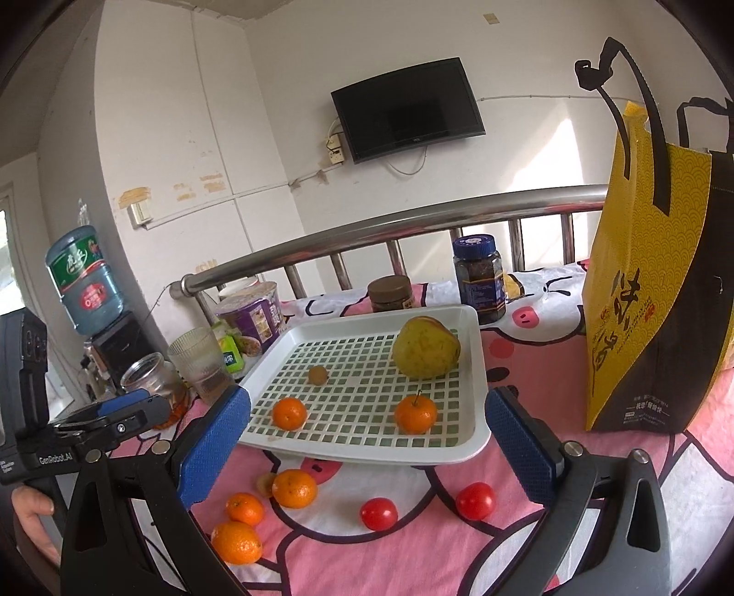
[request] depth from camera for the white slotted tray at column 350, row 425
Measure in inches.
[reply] 10.9 inches
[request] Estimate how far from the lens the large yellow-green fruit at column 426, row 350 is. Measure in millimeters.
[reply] 279 millimeters
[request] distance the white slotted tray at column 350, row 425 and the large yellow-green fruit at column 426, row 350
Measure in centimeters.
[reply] 11.1 centimeters
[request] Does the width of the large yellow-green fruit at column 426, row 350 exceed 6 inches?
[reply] no
